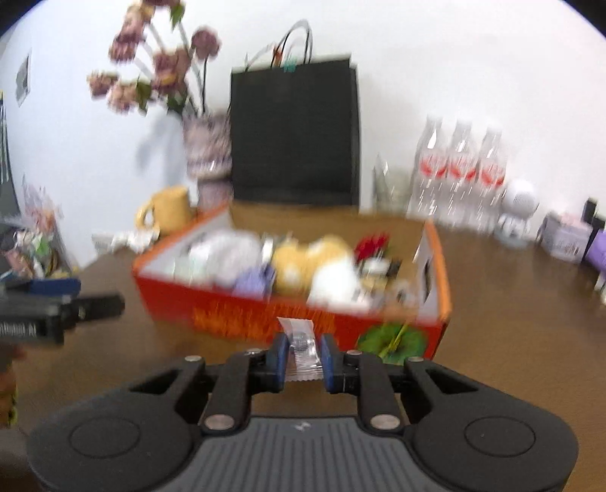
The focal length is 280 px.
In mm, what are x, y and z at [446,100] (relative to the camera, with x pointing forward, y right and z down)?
(442, 291, -353)

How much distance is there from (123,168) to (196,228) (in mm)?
726

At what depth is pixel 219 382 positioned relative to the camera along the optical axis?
0.07 meters

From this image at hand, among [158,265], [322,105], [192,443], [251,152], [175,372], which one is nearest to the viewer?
[192,443]

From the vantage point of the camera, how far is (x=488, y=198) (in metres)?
0.47

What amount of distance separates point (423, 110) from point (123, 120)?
0.93m

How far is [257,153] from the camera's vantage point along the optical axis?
526mm

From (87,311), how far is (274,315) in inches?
6.00

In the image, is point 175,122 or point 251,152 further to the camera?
point 175,122

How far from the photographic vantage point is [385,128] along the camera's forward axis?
0.52 m

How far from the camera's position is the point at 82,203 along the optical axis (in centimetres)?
102.3

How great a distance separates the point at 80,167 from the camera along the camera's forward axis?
91.1 cm

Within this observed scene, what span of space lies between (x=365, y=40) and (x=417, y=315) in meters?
0.55

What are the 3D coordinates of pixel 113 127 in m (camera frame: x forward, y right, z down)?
(0.749, -0.691, -0.527)

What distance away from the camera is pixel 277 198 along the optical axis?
558 millimetres

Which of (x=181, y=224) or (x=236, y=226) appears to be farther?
(x=181, y=224)

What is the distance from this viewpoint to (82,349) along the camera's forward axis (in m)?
0.27

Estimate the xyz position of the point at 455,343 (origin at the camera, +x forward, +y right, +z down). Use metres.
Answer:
(0.268, 0.163, 0.077)

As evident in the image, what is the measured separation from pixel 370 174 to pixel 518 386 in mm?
508

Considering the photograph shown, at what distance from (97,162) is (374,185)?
107.0cm

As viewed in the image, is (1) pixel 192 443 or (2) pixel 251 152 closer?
(1) pixel 192 443

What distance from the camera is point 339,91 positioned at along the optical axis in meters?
0.41

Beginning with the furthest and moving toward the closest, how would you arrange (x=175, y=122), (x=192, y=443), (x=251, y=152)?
(x=175, y=122)
(x=251, y=152)
(x=192, y=443)
